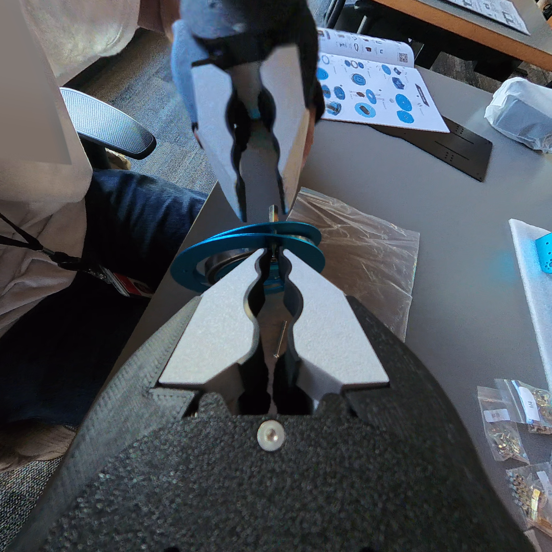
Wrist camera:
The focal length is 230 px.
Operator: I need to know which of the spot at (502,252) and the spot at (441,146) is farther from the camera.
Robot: The spot at (441,146).
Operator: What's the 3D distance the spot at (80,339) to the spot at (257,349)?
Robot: 15.6 inches.
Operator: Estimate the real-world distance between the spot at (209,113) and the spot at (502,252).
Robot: 16.5 inches.
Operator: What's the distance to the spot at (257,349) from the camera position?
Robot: 2.9 inches.
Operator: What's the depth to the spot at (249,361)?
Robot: 2.8 inches.
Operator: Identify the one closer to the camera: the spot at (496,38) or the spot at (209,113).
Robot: The spot at (209,113).
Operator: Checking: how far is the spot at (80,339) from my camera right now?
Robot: 13.5 inches.
